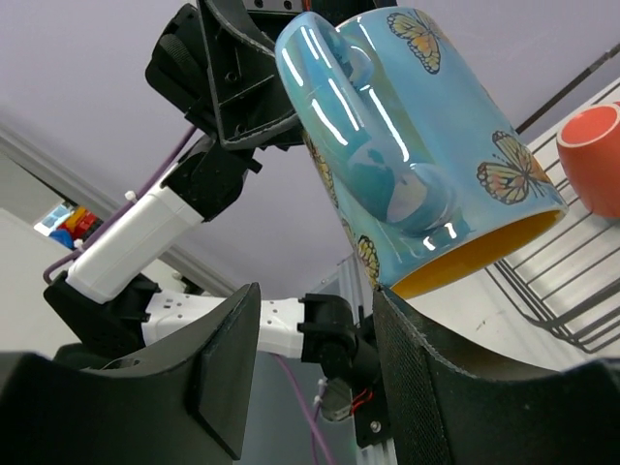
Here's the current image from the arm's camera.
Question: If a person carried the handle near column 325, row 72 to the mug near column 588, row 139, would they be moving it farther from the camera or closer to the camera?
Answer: farther

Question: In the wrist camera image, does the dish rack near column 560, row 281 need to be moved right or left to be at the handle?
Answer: left

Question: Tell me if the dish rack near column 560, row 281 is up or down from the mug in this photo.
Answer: down

